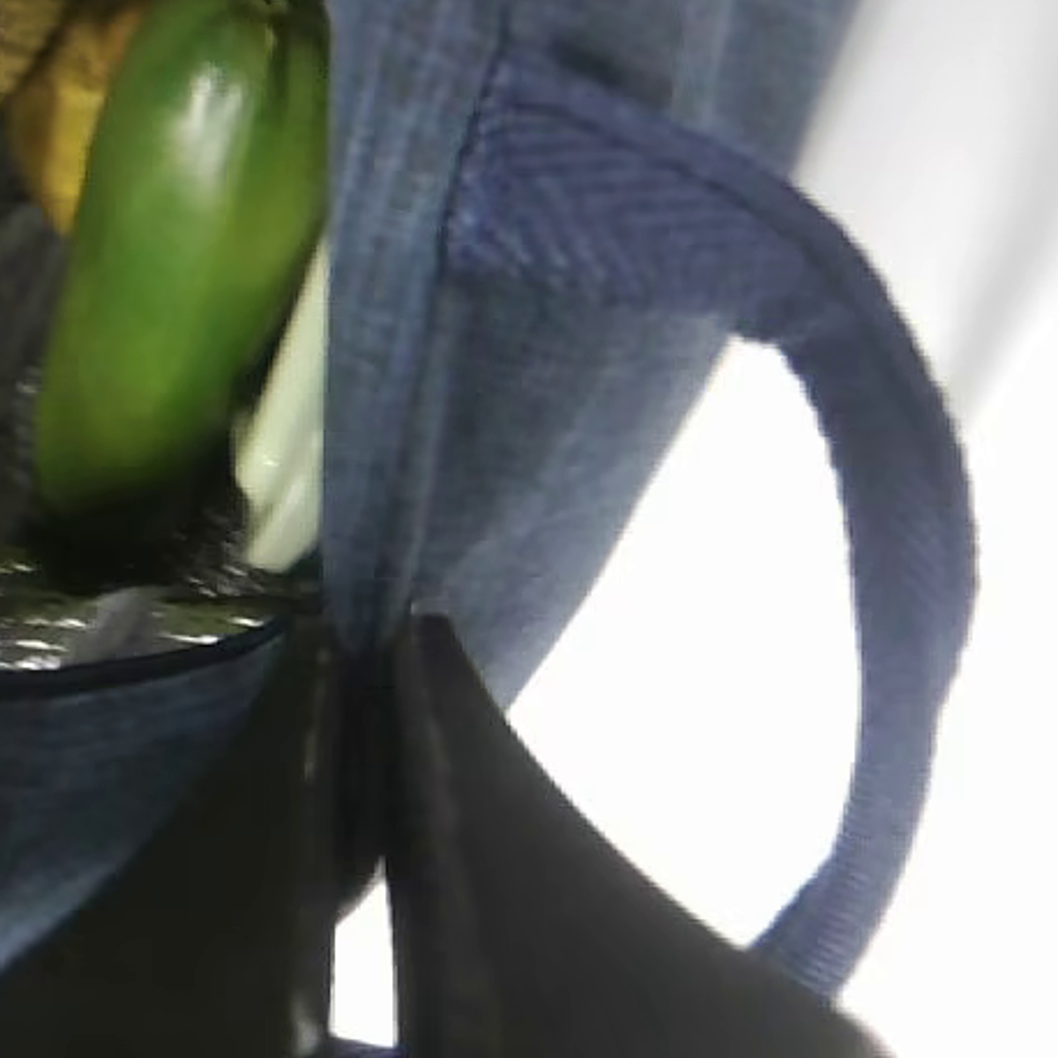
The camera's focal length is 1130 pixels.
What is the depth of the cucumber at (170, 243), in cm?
18.4
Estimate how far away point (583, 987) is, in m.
0.061
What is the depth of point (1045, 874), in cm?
24.4
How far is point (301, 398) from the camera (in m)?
0.179
